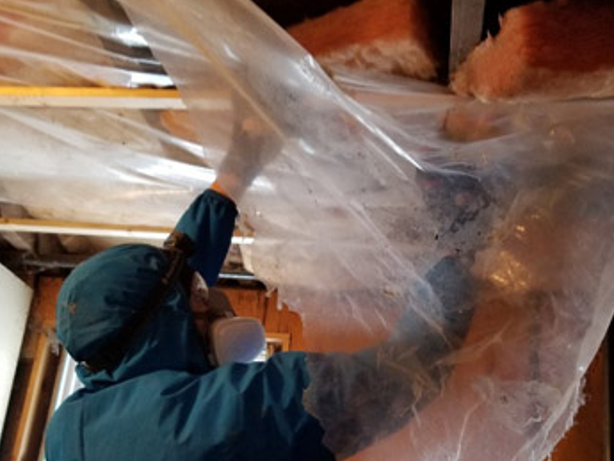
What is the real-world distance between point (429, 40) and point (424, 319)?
0.45m

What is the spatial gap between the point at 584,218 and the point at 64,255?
71.2 inches

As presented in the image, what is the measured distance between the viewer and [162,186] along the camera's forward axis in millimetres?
1862

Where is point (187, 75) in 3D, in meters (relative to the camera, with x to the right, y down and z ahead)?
(-0.16, -0.21, 1.14)

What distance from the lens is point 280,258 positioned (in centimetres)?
121

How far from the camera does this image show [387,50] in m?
1.26

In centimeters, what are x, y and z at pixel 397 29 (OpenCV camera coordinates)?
(14, -30, 122)

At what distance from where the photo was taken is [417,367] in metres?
1.07

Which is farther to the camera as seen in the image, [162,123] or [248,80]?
[162,123]

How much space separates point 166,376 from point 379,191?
1.28 ft

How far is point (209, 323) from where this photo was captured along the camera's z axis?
129cm

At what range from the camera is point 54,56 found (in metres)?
1.44

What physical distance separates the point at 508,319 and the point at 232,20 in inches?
21.5

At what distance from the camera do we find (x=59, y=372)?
8.44 feet

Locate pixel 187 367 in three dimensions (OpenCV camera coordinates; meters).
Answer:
(-0.17, 0.20, 1.20)

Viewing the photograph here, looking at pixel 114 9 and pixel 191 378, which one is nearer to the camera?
pixel 191 378

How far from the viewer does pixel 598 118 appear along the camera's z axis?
1.14m

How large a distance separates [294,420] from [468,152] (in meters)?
0.46

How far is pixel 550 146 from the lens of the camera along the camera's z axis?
1155 mm

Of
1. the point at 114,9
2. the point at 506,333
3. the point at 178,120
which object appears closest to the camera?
the point at 506,333

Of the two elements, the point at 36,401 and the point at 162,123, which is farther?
the point at 36,401

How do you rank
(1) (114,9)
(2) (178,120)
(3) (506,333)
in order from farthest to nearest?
(2) (178,120) → (1) (114,9) → (3) (506,333)

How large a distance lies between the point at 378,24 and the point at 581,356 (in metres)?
0.58
